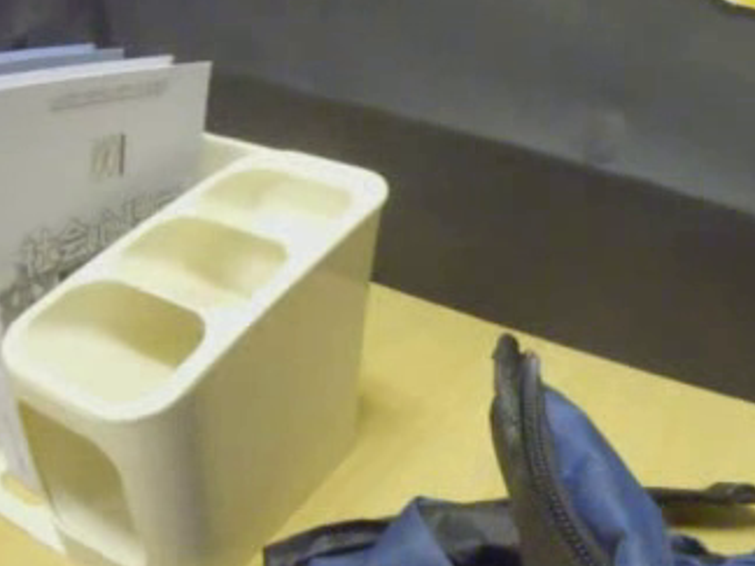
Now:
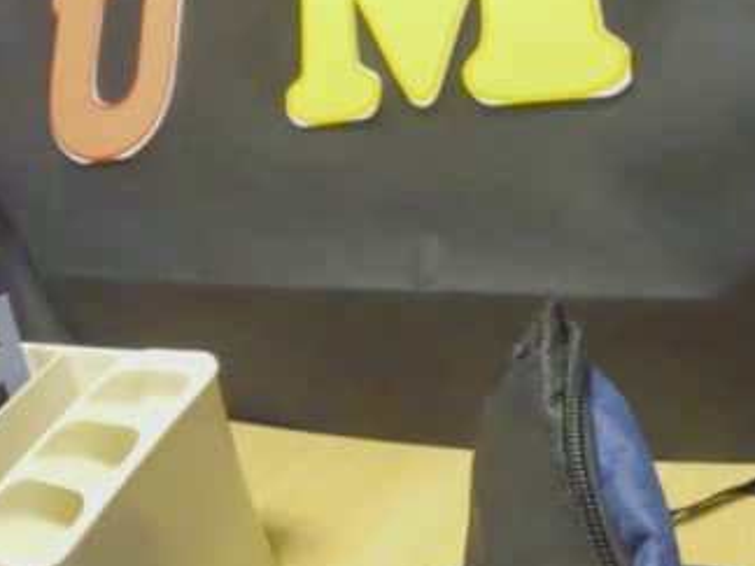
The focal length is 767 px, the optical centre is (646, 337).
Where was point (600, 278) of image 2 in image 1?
out of view
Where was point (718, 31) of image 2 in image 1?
out of view
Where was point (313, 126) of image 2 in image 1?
out of view
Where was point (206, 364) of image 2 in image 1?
[373, 186]
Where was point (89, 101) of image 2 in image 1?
out of view
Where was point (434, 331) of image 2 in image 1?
[579, 217]
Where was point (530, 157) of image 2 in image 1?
[754, 66]
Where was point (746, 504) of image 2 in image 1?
out of view
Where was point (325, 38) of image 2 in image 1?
out of view
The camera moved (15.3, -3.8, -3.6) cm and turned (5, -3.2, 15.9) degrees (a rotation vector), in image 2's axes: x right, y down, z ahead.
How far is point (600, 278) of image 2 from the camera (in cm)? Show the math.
In image 1: out of view, so can't triangulate
Depth by eye: about 62.7 cm
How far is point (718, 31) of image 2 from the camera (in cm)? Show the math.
In image 1: out of view, so can't triangulate
Depth by eye: about 54.1 cm
